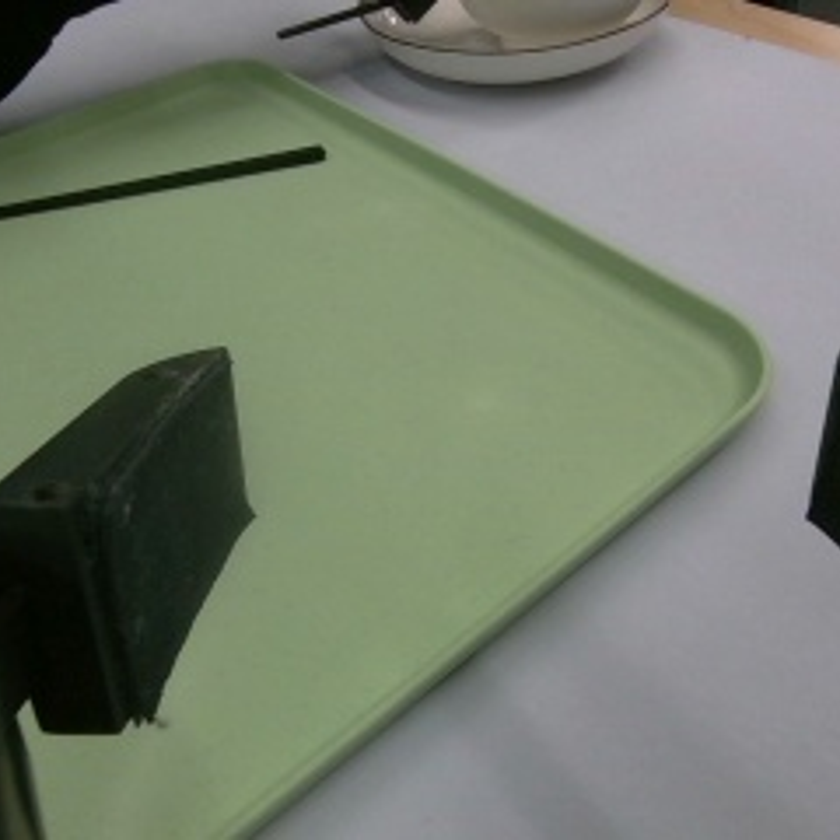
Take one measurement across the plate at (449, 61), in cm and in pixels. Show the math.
True size ≈ 13.5 cm
Opposite edges: (383, 42), (638, 42)
Size in pixels = 638 − 383 = 255 px
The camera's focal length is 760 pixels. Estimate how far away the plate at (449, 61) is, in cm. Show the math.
Depth = focal length × true size ÷ size in pixels = 760 × 13.5 ÷ 255 = 40.2 cm
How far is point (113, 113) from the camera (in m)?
0.414
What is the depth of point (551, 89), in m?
0.409
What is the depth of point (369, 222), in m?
0.326
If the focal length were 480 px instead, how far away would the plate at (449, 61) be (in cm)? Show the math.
Depth = focal length × true size ÷ size in pixels = 480 × 13.5 ÷ 255 = 25.4 cm
